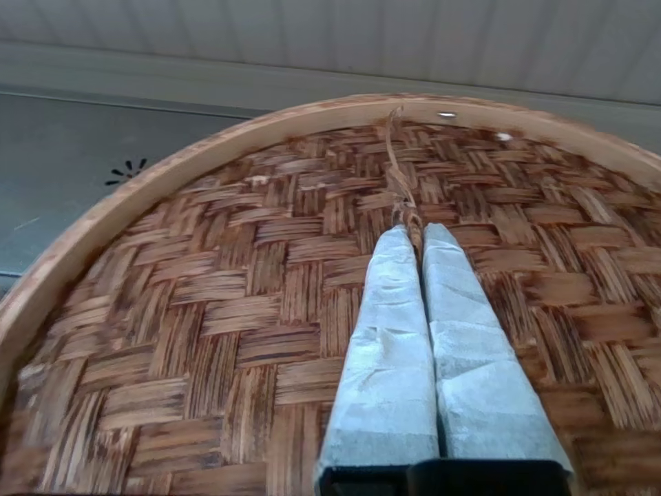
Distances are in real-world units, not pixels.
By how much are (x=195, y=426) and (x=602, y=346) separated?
136 mm

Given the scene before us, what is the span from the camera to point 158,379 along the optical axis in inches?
6.04

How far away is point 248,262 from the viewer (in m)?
0.186

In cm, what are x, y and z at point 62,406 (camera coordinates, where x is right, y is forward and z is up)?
(-8.5, 15.0, -5.0)

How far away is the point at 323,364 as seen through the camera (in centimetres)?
14.9

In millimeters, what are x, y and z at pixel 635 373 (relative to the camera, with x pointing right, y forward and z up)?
(99, 134, -41)

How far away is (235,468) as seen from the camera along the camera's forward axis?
5.12 inches

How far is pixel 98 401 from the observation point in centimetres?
15.0

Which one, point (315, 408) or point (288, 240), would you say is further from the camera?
point (288, 240)

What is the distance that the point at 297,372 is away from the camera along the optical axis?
149mm

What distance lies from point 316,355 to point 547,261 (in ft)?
0.320

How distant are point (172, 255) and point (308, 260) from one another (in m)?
0.057

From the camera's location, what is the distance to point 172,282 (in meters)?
0.182

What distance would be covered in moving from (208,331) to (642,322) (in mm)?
156

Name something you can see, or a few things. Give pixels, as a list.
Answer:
- thin twisted loop handle (400, 180)

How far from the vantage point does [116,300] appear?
0.179 metres
